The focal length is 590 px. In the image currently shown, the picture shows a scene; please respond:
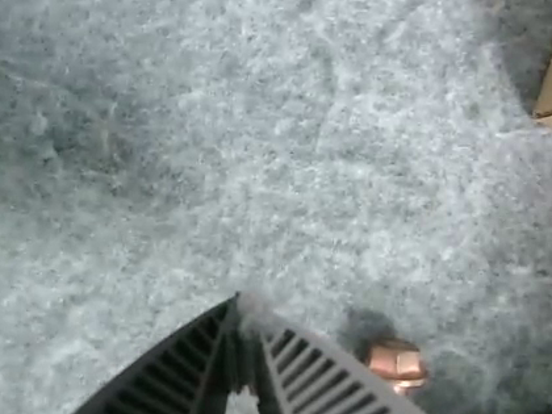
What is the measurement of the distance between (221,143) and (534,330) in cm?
11.0

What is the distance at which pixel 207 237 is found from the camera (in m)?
0.167

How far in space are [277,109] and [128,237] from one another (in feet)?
0.183

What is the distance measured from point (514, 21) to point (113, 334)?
15.2 centimetres

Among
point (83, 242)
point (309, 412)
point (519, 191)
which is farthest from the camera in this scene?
point (519, 191)

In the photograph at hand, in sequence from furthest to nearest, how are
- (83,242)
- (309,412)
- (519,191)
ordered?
(519,191) > (83,242) > (309,412)

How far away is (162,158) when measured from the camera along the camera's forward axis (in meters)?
0.167

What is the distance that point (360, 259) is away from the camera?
0.568ft

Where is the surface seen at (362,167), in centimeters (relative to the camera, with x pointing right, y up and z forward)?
(2.5, 1.2, 17.5)

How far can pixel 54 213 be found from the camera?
16.1 cm

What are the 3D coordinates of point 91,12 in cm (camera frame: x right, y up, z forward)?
(-5.1, 5.4, 16.7)

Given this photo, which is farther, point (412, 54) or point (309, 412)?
point (412, 54)

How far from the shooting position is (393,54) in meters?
0.180

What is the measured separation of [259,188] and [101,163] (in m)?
0.044

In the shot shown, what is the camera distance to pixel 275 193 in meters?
0.171

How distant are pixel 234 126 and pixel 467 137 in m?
0.071

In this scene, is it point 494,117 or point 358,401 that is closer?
point 358,401

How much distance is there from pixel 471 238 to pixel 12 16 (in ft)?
0.474

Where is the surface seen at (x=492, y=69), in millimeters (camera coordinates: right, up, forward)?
(66, 42, 184)

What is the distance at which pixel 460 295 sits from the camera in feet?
0.581

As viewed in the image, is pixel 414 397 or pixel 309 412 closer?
pixel 309 412

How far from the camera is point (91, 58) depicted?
0.166 metres

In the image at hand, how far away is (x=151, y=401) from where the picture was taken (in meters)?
0.095
